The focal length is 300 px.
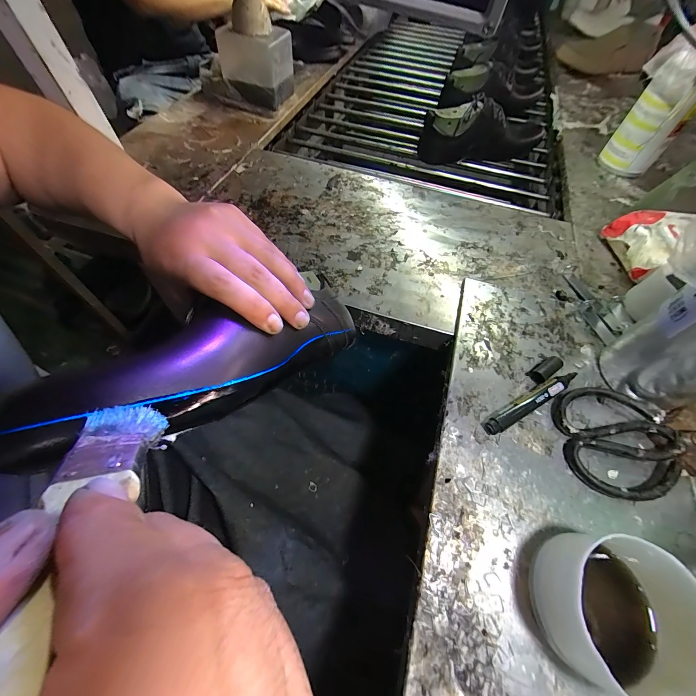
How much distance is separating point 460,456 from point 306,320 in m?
0.20

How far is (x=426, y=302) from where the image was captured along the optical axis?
0.39m

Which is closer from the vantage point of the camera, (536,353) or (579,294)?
(536,353)

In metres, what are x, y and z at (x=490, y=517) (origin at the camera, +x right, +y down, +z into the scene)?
(0.126, 0.151, 0.267)

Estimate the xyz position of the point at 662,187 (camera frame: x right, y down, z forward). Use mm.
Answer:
(480, -245, 460)

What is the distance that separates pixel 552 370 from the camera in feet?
1.08

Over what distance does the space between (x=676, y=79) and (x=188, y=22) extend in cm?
127.0

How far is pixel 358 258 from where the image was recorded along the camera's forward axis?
16.93 inches

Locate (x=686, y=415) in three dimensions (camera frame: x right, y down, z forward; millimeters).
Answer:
(350, 70, 312)

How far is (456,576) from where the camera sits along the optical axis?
0.24 meters

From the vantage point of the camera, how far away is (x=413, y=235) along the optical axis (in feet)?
1.51

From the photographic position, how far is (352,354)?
0.61m

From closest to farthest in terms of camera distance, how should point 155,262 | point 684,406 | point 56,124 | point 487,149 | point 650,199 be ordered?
point 155,262 < point 56,124 < point 684,406 < point 650,199 < point 487,149

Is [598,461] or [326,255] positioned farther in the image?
[326,255]

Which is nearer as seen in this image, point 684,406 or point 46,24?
point 684,406

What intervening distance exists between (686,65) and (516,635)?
0.78m

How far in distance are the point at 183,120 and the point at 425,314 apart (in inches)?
25.73

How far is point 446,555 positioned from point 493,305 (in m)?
0.29

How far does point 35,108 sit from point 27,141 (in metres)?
0.03

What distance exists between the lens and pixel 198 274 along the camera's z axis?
0.641ft

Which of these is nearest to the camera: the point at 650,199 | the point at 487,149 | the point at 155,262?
the point at 155,262

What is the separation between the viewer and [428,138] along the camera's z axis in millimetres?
659

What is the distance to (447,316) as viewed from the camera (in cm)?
38.1
